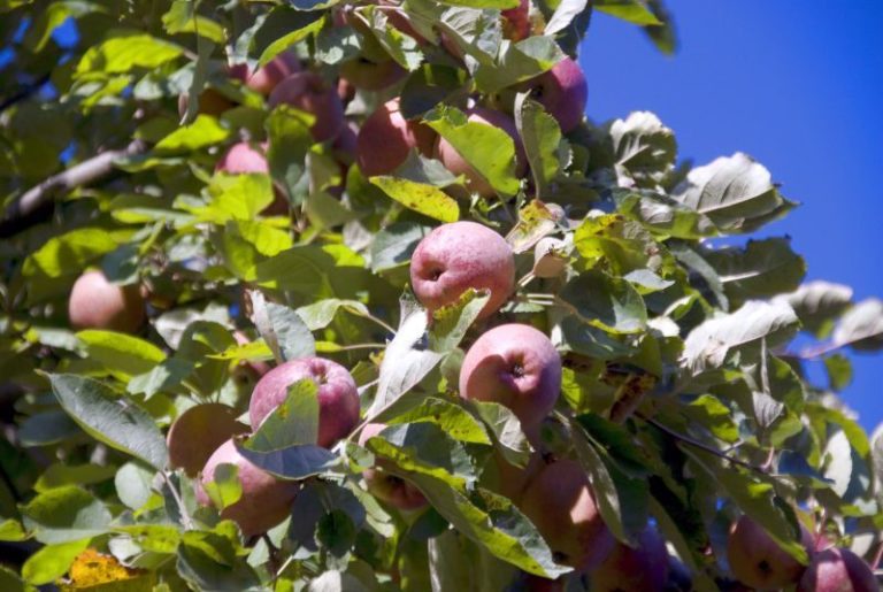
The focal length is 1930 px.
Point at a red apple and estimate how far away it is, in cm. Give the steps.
Location: (328, 396)
Opposite edges: (254, 385), (358, 406)
Apparent size = √((358 − 254)² + (406 − 385)²) = 106 px
Physical size ≈ 6.6 cm
Depth = focal length × physical size / apparent size = 1930 × 6.6 / 106 = 120.2 cm
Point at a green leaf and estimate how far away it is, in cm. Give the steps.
Location: (110, 417)
Opposite edges: (50, 375), (168, 459)
Apparent size = √((168 − 50)² + (459 − 375)²) = 145 px
Physical size ≈ 9.4 cm
Depth = focal length × physical size / apparent size = 1930 × 9.4 / 145 = 125.1 cm
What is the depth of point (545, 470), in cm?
133.9
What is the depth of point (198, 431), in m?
1.36
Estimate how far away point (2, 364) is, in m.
1.63
